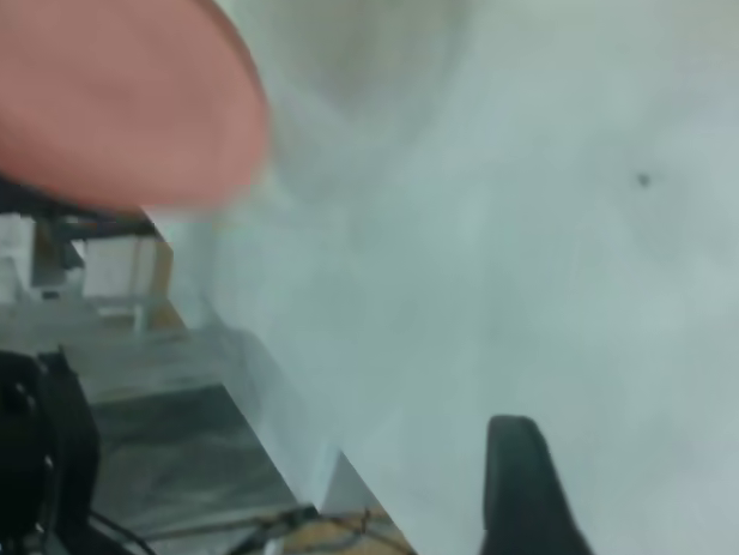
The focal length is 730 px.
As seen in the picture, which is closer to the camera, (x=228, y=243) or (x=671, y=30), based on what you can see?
(x=671, y=30)

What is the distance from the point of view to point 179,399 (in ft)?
3.632

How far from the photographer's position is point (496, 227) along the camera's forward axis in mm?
337

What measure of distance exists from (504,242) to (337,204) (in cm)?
14.1

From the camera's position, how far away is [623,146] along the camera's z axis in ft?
0.923

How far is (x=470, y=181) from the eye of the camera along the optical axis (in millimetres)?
349

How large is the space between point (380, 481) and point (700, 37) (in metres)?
0.282

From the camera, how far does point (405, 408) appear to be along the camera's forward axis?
398 millimetres

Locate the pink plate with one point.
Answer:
[115, 101]

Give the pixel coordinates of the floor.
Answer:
(163,388)

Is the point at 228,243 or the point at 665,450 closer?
the point at 665,450

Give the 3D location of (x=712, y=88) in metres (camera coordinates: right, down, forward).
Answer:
(0.116, -0.064, 0.252)

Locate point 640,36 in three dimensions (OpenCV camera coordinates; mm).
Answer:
(100, -89, 274)

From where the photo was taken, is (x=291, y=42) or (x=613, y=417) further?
(x=291, y=42)

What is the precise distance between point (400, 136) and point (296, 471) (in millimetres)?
728

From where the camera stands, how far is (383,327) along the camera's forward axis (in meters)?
0.410

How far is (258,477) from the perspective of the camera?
113.2cm

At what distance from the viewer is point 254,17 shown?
0.517 m

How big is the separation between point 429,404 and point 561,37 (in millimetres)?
188
